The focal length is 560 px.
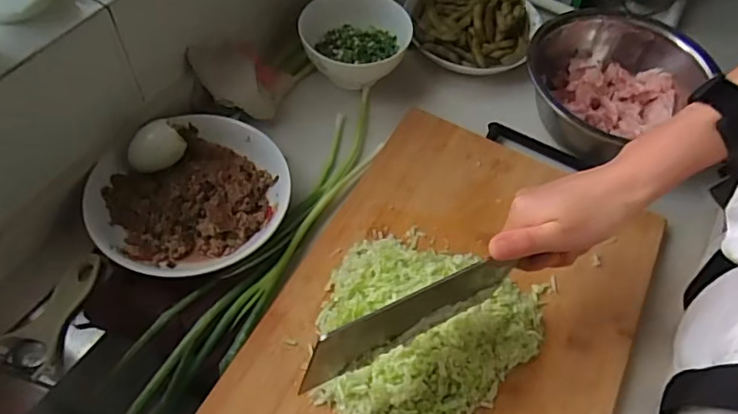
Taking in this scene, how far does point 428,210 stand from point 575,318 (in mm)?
171

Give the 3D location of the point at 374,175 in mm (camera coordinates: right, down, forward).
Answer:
(5, -33, 595)

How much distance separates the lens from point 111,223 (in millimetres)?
529

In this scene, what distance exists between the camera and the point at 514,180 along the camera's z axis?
60.2cm

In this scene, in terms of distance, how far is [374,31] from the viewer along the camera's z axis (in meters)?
0.699

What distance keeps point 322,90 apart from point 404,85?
3.92 inches

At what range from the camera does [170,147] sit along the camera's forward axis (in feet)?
1.807

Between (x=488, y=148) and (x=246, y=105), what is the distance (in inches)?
10.72

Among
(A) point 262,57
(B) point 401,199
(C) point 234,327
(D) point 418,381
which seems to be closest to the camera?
(D) point 418,381

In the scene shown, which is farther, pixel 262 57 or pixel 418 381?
pixel 262 57

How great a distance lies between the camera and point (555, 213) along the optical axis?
395 millimetres

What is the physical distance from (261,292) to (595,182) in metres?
0.299

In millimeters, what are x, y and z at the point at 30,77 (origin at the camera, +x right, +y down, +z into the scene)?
(-318, -122, 528)

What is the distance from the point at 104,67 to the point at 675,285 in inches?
24.26

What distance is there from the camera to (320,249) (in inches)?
21.03

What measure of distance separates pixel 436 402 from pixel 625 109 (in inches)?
17.31

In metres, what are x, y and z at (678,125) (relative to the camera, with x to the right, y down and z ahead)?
(0.214, -0.057, 0.389)

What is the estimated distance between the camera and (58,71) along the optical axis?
0.553 meters

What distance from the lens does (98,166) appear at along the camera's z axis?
0.546m

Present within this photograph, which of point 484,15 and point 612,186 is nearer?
point 612,186

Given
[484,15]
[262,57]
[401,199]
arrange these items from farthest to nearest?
[484,15], [262,57], [401,199]

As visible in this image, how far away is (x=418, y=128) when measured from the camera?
2.094 ft

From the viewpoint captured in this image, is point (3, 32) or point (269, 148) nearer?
point (3, 32)
